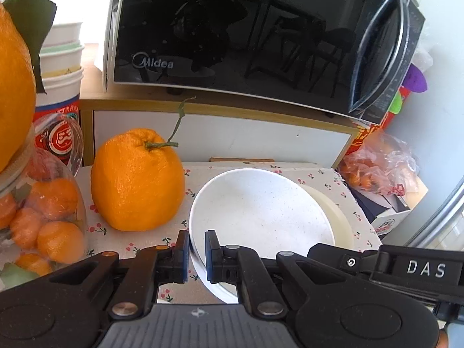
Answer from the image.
Query: 5.1 cm of clearance, enough for the large orange citrus fruit?
Result: No.
Query: Give me the depth of the white speckled shallow bowl.
Result: About 19.2 cm.
Query: What's the range from the camera to the large orange citrus fruit?
Result: About 19.0 cm.
Query: What's the straight distance from the white speckled shallow bowl located at (260,216) over to the large orange citrus fruit located at (137,183)?
Result: About 10.2 cm.
